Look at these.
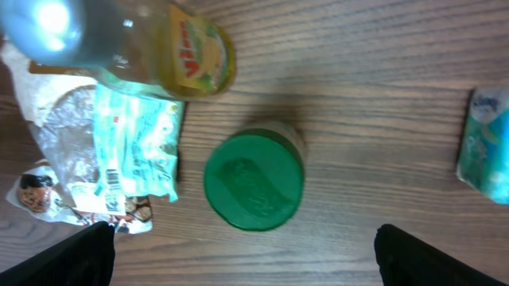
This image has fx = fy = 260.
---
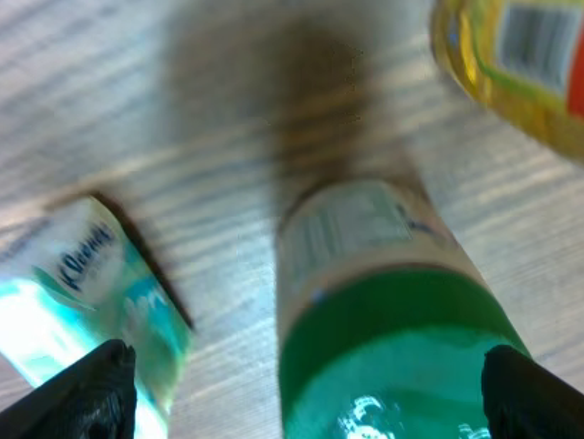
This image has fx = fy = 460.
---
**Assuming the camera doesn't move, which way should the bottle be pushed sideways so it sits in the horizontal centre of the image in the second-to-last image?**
right

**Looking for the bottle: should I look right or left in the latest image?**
right

